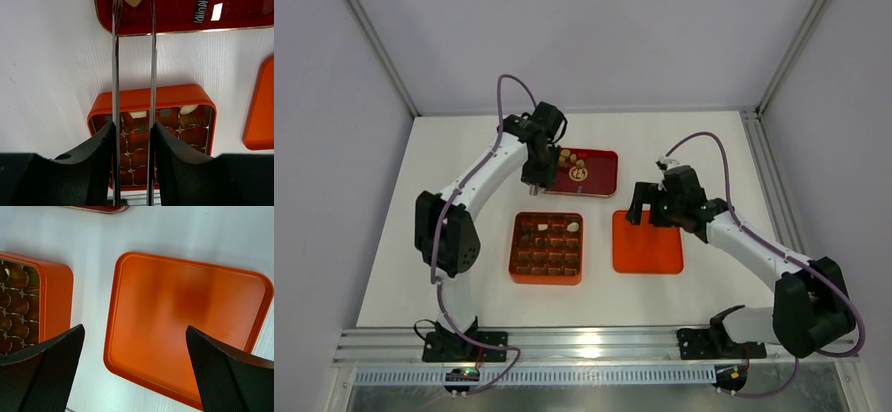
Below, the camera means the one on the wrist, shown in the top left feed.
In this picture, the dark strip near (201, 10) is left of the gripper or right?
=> For the dark strip near (201, 10), it's right.
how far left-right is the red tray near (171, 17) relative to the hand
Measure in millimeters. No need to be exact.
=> 49mm to the right, approximately.
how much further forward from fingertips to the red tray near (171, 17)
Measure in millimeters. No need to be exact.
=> Looks like 145mm.
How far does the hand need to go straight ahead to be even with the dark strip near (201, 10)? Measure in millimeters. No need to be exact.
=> The dark strip near (201, 10): 140mm.
